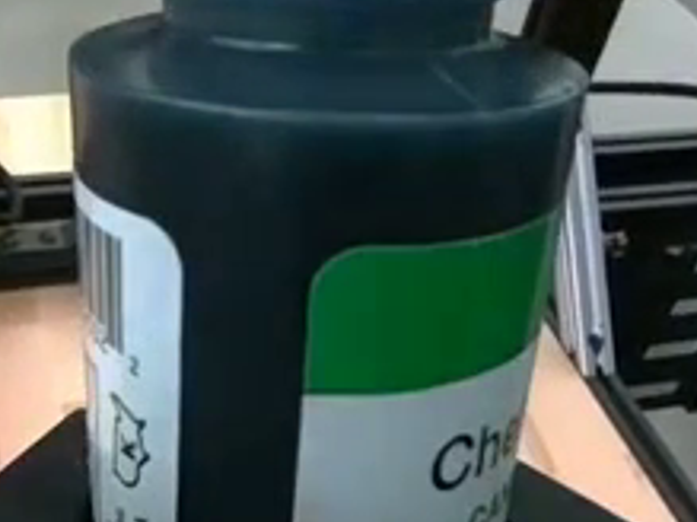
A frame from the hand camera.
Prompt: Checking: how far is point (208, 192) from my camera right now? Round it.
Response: Roughly 2 in.

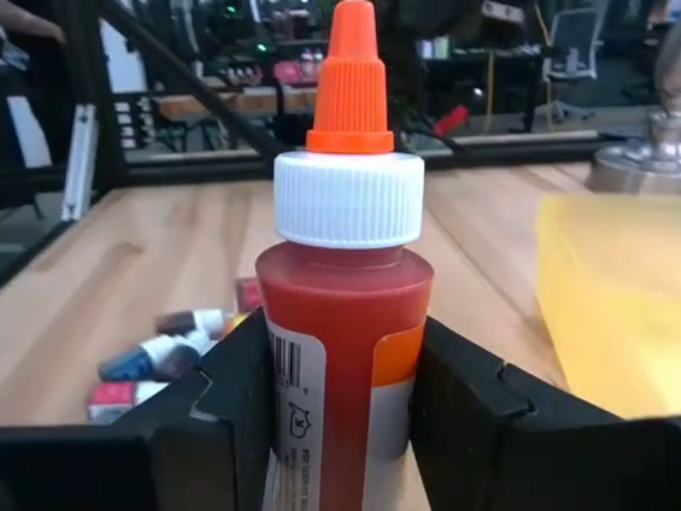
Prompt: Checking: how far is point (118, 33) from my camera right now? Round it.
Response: Roughly 20 in.

